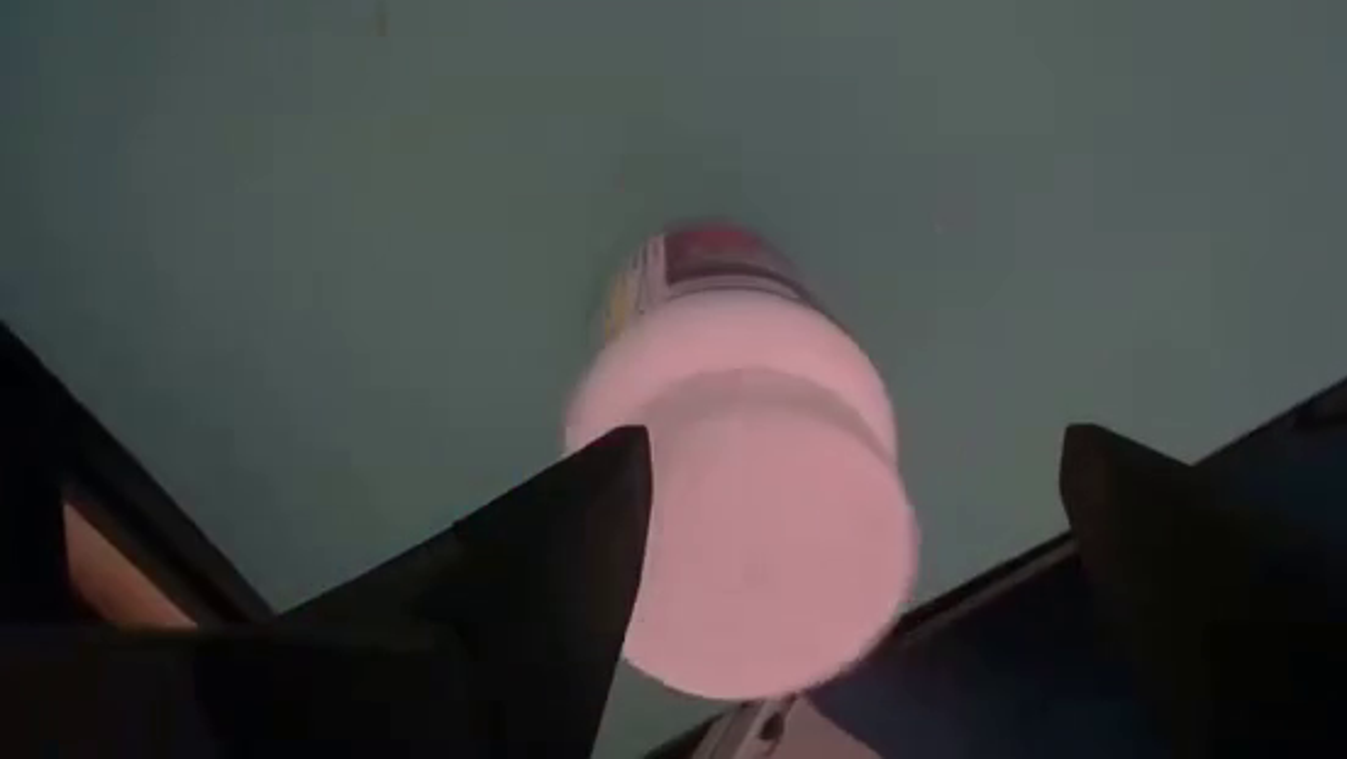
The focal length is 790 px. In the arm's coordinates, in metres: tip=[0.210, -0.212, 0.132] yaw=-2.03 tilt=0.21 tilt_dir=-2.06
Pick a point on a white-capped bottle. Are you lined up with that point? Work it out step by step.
White-capped bottle: pixel (743, 501)
Spot straight below the gripper: (831, 414)
Error right in the picture ≈ -0.015 m
Error up in the picture ≈ -0.011 m
Picture right, in the arm's axes = (cos(yaw), sin(yaw)) = (cos(-2.03), sin(-2.03)) = (-0.443, -0.896)
Picture up, in the arm's axes = (-sin(yaw), cos(yaw)) = (0.896, -0.443)
Move = error right × picture right + error up × picture up = -0.015 × (-0.443, -0.896) + (-0.011) × (0.896, -0.443) = (-0.003, 0.018) m
New position = tip + move = (0.210, -0.212) + (-0.003, 0.018) = (0.207, -0.194) m
Distance to move = √((-0.003)² + 0.018²) = 0.018 m
Lined up (within 0.02 m)? 0.018 < 0.02, so yes
